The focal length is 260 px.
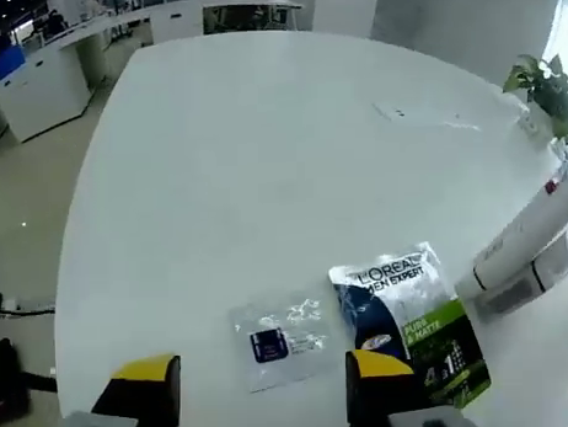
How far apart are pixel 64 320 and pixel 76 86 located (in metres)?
2.411

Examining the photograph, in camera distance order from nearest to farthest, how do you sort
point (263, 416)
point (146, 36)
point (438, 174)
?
point (263, 416)
point (438, 174)
point (146, 36)

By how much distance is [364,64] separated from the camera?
54.8cm

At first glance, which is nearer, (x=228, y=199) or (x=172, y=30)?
(x=228, y=199)

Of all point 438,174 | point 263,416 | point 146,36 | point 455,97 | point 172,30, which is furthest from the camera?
point 146,36

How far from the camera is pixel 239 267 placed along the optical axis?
196mm

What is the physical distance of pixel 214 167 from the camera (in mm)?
261

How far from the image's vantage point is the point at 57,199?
1110 millimetres

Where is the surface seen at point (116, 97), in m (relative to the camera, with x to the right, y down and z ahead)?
(-0.295, -0.219, 0.365)

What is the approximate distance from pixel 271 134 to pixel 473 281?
281 millimetres

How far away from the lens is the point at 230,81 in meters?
0.399

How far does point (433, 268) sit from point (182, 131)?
1.052 feet

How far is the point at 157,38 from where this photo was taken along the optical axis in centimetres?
147.7

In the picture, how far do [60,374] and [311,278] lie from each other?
0.222 meters

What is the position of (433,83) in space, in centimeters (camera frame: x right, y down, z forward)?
(42.9, -37.5, 58.1)

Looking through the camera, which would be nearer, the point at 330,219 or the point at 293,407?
the point at 293,407

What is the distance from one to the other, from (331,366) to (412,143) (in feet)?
1.041

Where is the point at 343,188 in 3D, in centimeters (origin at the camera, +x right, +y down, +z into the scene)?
(6.1, -2.5, 26.0)

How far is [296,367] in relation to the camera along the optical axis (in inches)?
6.05

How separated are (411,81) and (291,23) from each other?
2163 millimetres

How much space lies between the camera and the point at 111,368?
131 mm

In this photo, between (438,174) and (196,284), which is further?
(438,174)

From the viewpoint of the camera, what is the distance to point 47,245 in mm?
932
